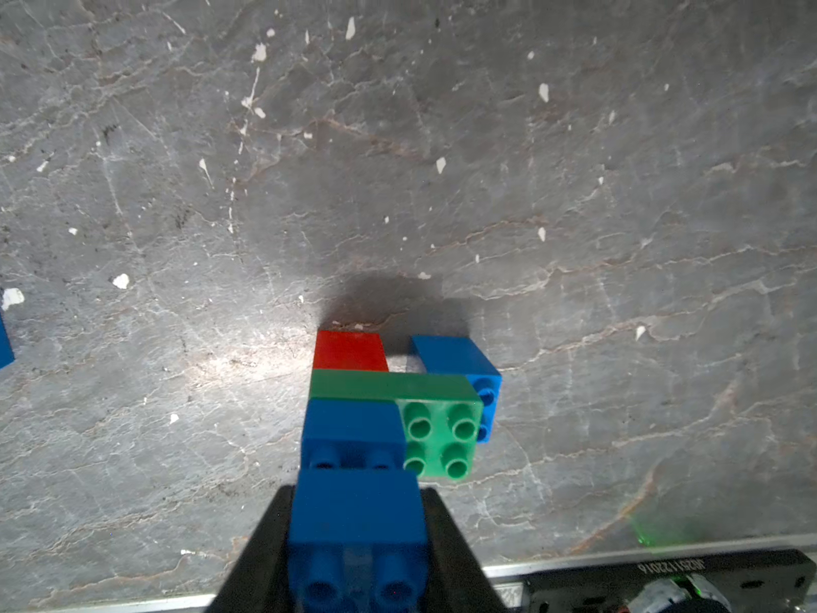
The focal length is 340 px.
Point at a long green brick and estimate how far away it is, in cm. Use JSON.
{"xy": [440, 435], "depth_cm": 12.3}
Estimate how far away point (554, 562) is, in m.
0.237
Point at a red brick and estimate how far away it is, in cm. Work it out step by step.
Pixel: (346, 351)
Edges: (315, 349), (384, 352)
Span in pixels = sqrt((384 - 315)^2 + (352 - 349)^2) = 69 px
Real span: about 3.1 cm
Depth = focal length * real span / span in pixels = 340 * 3.1 / 69 = 15.3 cm
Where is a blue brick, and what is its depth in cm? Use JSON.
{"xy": [359, 529], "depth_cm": 7.3}
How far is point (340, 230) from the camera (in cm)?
16.0
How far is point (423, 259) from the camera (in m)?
0.166
